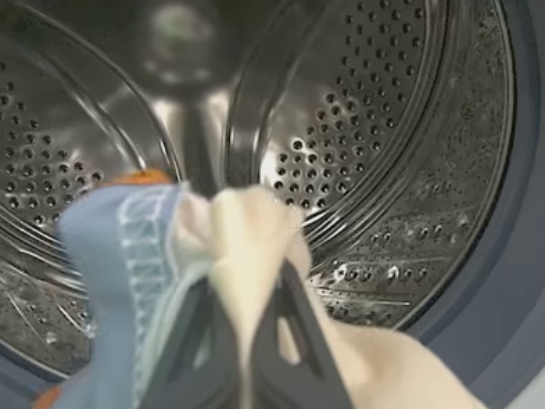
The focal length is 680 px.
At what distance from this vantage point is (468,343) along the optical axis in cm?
31.8

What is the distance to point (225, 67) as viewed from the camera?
0.52 meters

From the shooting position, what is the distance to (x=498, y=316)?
0.31m

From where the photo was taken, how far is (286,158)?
1.856 ft

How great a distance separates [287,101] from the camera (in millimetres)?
548

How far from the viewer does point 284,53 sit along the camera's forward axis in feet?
1.74

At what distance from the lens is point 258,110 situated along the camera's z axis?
21.44 inches

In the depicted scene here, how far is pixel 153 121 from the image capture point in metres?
0.52
